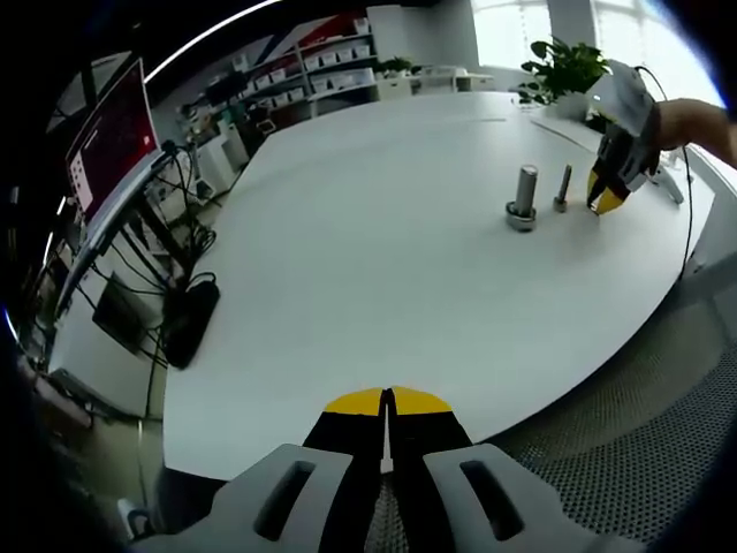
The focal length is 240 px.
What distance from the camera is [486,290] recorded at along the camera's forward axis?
7.48 inches

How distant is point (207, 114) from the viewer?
2640 millimetres

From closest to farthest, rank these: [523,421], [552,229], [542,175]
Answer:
[523,421], [552,229], [542,175]

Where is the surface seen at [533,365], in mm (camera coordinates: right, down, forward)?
(110, 62, 142)

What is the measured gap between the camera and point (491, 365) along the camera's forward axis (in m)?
0.151

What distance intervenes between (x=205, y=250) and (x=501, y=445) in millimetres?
455

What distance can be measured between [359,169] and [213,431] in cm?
41.1

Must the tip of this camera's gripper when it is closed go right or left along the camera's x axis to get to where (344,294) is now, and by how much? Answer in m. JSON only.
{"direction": "left", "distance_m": 0.030}

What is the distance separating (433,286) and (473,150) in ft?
1.028

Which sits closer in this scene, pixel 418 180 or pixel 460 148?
pixel 418 180

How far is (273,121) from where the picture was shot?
3632 mm

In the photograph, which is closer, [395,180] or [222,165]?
[395,180]

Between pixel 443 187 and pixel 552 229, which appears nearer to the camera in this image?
pixel 552 229

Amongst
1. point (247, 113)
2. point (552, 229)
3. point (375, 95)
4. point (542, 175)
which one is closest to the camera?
point (552, 229)

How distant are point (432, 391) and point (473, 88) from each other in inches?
129.56

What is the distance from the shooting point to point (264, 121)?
332.6 cm

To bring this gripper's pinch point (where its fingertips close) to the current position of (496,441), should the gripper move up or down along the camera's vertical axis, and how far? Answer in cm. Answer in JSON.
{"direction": "down", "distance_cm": 5.5}

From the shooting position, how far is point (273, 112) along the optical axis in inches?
139.83

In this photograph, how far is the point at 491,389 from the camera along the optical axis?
141mm

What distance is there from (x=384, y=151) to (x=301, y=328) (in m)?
0.367

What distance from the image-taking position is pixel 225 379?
7.02 inches

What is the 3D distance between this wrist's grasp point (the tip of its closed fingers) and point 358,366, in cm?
5.0

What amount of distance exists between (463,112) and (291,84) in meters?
4.769

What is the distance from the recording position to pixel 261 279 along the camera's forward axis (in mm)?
252

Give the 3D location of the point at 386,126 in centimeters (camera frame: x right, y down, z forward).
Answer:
(1.4, -40.0, 54.4)

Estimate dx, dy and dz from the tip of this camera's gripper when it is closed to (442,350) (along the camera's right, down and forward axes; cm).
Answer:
(4.7, 0.1, 4.2)

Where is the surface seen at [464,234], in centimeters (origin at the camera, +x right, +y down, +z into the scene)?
(8.6, -4.6, 23.6)
